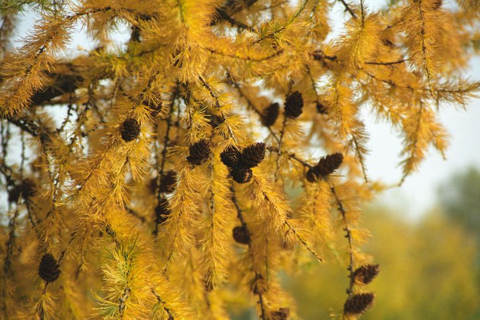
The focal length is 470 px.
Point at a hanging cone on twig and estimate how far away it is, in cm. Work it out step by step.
Pixel: (325, 166)
Edges: (307, 179), (342, 155)
Apparent size = √((342 − 307)² + (179 − 155)²) = 42 px
Real size ≈ 4.4 cm
Depth = focal length × real size / apparent size = 470 × 4.4 / 42 = 49.2 cm
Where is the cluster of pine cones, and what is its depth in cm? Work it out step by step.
Pixel: (362, 298)
Edges: (353, 313), (370, 264)
Apparent size = √((370 − 353)² + (313 − 264)²) = 52 px
Real size ≈ 5.3 cm
Depth = focal length × real size / apparent size = 470 × 5.3 / 52 = 47.9 cm
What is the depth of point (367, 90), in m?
0.490
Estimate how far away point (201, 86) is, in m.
0.391
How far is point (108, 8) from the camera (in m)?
0.403
